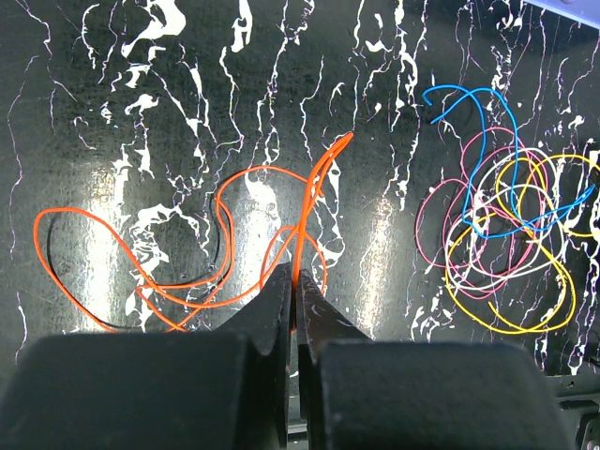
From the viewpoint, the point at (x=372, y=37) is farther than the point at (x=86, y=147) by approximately 5.1 cm.
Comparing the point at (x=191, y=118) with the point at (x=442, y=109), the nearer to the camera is the point at (x=191, y=118).
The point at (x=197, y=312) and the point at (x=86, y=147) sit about 14.1 cm from each other.
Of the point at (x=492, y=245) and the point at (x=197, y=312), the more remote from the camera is the point at (x=492, y=245).
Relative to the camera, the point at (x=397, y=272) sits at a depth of 33.6 cm.
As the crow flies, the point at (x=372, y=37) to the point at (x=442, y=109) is 8.8 cm.
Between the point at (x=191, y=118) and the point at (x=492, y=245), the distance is 30.6 cm.
